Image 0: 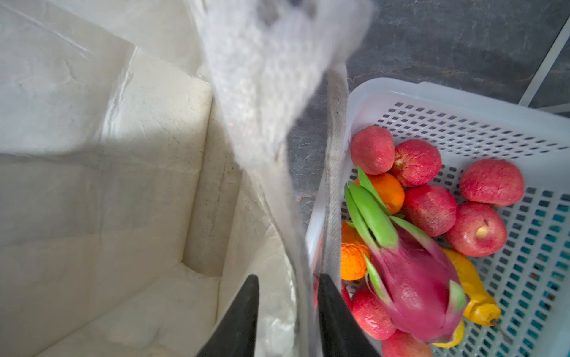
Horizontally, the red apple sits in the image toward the right.
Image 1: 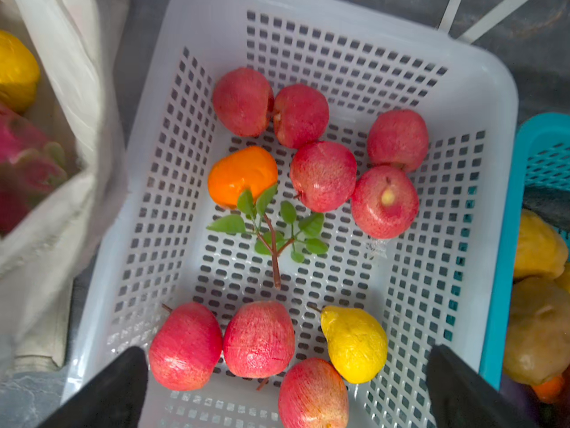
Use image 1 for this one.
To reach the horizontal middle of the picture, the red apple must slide left.
